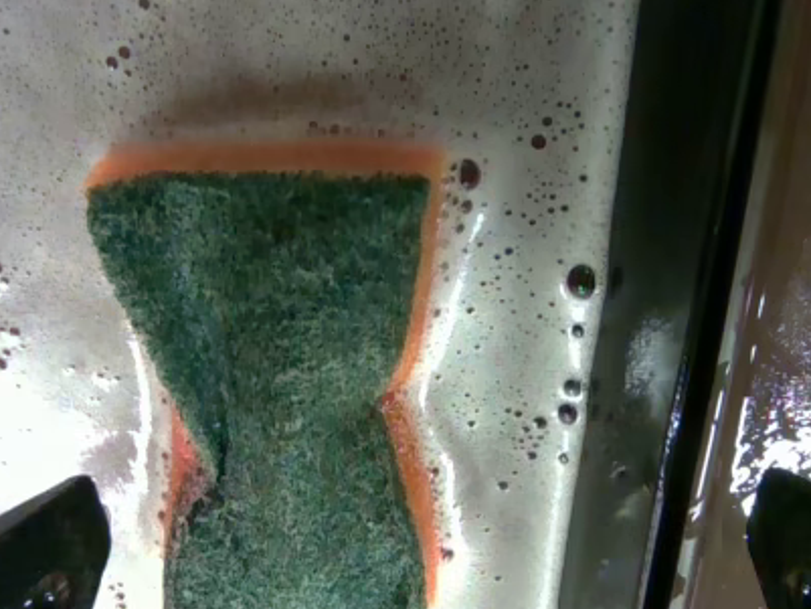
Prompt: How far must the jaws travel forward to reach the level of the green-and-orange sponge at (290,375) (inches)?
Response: 0.6in.

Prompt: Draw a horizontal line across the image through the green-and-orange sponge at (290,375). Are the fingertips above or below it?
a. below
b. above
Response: a.

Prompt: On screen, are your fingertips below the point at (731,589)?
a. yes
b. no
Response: b.

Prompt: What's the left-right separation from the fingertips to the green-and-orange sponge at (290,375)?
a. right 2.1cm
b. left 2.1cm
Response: b.

